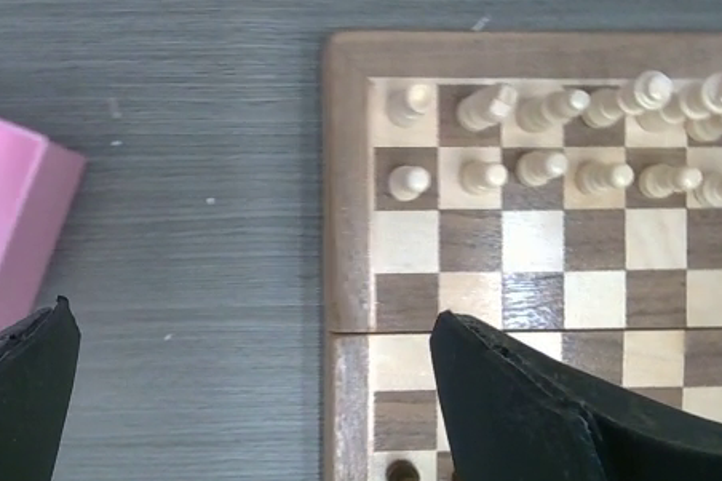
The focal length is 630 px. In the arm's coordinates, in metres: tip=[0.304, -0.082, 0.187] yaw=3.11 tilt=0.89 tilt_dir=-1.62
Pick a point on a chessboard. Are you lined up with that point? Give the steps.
Chessboard: at (567, 189)
Spot straight below the gripper: (253, 293)
Gap right in the image ≈ 0.150 m
Gap up in the image ≈ 0.051 m
Image right, in the arm's axes = (cos(yaw), sin(yaw)) = (cos(3.11), sin(3.11)) = (-1.000, 0.032)
Image up, in the arm's axes = (-sin(yaw), cos(yaw)) = (-0.032, -1.000)
Move = gap right · image right + gap up · image up = 0.150 · (-1.000, 0.032) + 0.051 · (-0.032, -1.000) = (-0.152, -0.046) m
New position = tip + move = (0.304, -0.082) + (-0.152, -0.046) = (0.152, -0.128) m
Distance to move = √((-0.152)² + (-0.046)²) = 0.159 m
Lined up (within 0.02 m)? 0.159 ≥ 0.02, so no
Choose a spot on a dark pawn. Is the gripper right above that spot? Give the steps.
Dark pawn: at (404, 480)
Spot straight below the gripper: (253, 293)
Gap right in the image ≈ 0.071 m
Gap up in the image ≈ -0.085 m
Image right, in the arm's axes = (cos(yaw), sin(yaw)) = (cos(3.11), sin(3.11)) = (-1.000, 0.032)
Image up, in the arm's axes = (-sin(yaw), cos(yaw)) = (-0.032, -1.000)
Move = gap right · image right + gap up · image up = 0.071 · (-1.000, 0.032) + (-0.085) · (-0.032, -1.000) = (-0.068, 0.087) m
New position = tip + move = (0.304, -0.082) + (-0.068, 0.087) = (0.236, 0.005) m
Distance to move = √((-0.068)² + 0.087²) = 0.110 m
Lined up (within 0.02 m)? 0.110 ≥ 0.02, so no
